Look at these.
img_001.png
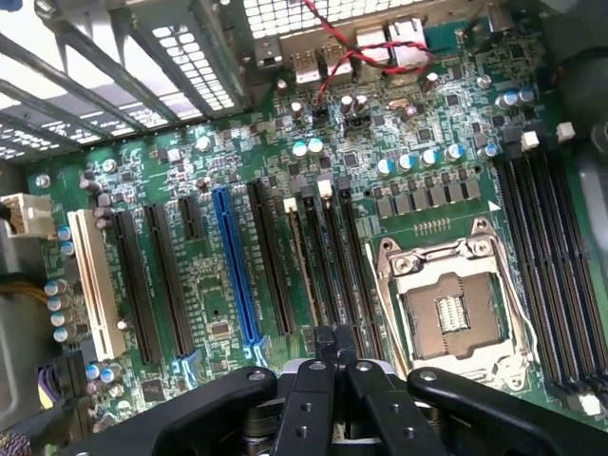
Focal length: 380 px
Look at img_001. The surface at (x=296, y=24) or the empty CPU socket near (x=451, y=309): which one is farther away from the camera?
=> The empty CPU socket near (x=451, y=309) is more distant.
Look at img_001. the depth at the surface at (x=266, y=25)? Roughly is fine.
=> That's 17 cm.
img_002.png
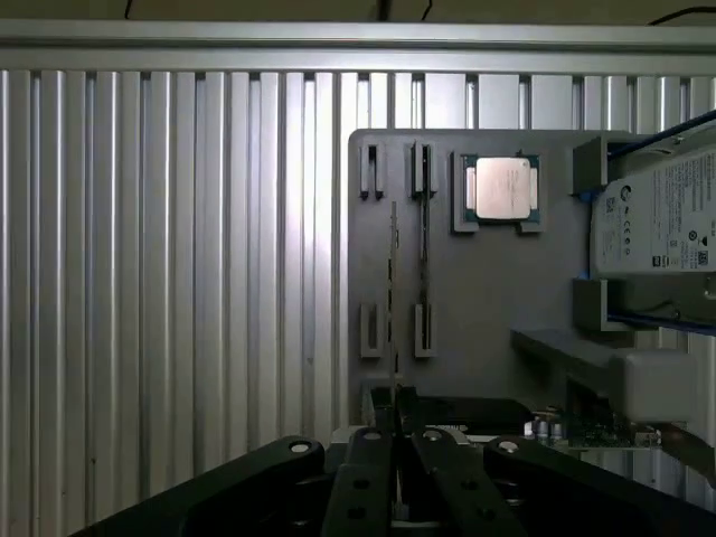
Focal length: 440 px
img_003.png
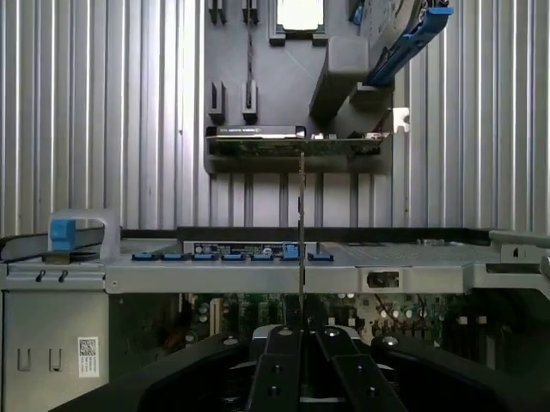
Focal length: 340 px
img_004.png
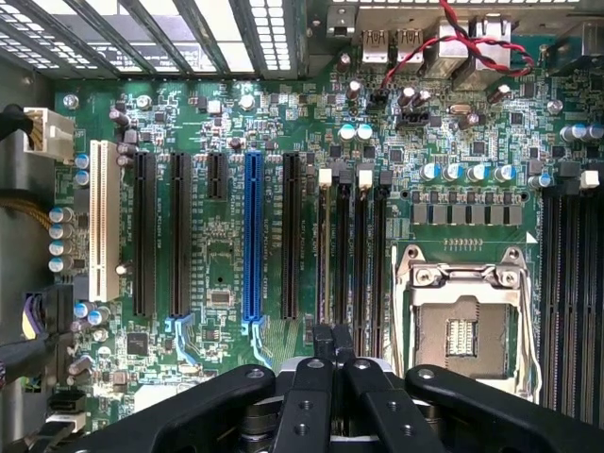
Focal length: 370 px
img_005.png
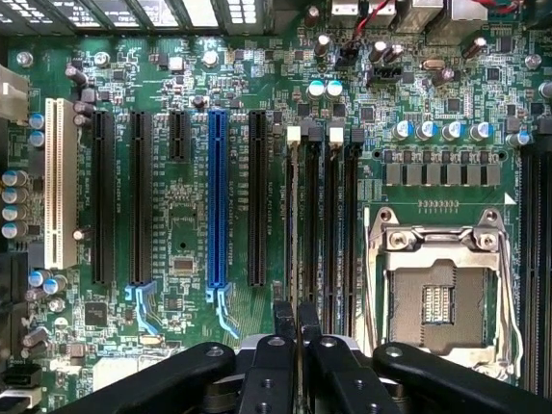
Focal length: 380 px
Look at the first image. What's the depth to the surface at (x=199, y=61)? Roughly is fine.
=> 15 cm.
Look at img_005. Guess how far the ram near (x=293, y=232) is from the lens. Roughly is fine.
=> Somewhere near 20 cm.
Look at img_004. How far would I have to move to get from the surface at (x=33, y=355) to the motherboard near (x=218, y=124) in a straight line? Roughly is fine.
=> Around 14 cm, point to point.
